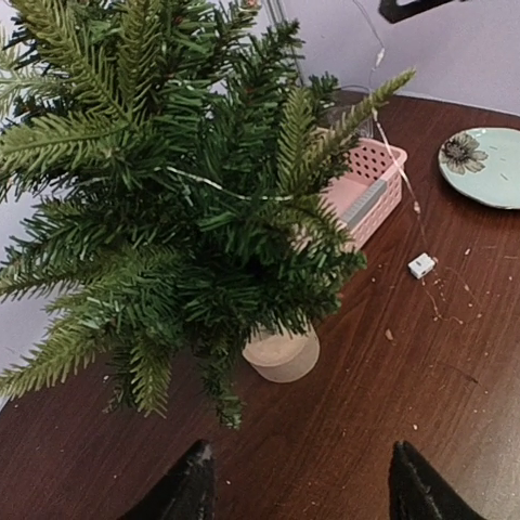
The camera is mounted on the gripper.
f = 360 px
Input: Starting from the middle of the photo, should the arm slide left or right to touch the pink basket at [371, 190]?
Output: right
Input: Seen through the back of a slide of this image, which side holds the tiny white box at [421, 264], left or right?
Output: left
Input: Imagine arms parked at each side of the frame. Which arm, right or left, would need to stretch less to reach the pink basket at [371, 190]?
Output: right
